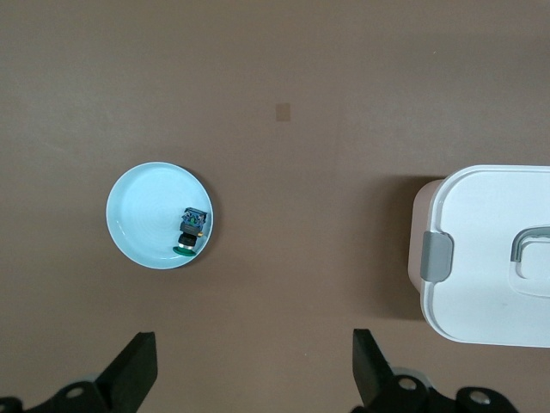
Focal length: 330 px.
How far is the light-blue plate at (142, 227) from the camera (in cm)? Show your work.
Actual size ≈ 18.4 cm
Edges: (106, 215), (212, 215)
Apparent size = 212 - 106 = 106 px
Depth = focal length · actual size / apparent size = 330 · 18.4 / 106 = 57.3 cm
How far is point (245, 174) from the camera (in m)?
0.574
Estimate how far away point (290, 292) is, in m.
0.598
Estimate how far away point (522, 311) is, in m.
0.435
